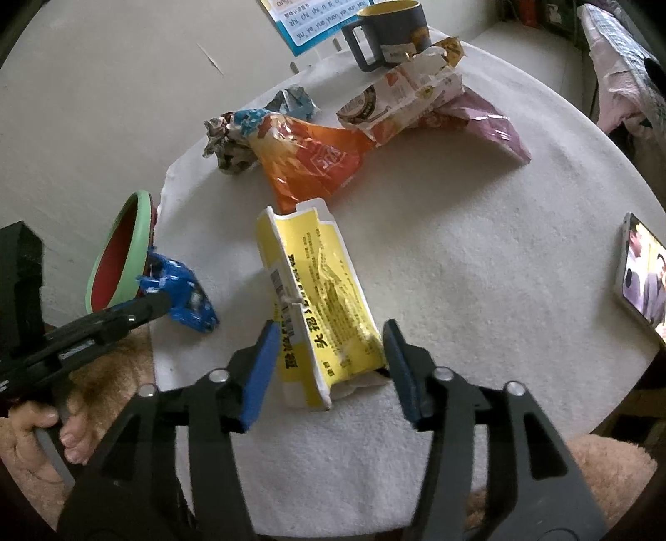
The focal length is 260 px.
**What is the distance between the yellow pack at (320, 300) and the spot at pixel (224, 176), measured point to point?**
Just about 23.1 cm.

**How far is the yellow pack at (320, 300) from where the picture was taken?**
About 13.3 cm from the camera.

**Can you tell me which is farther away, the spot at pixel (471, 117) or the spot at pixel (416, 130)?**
The spot at pixel (416, 130) is the more distant one.

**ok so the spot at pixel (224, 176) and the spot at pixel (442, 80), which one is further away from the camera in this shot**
I'd go with the spot at pixel (224, 176).

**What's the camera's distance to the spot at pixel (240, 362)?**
Maybe 8.7 cm.

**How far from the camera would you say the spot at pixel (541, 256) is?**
12.2 cm, roughly.

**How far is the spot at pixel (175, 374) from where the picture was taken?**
The camera is 19.7 cm from the spot at pixel (175, 374).

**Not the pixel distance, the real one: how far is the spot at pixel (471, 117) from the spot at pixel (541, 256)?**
approx 10.2 cm

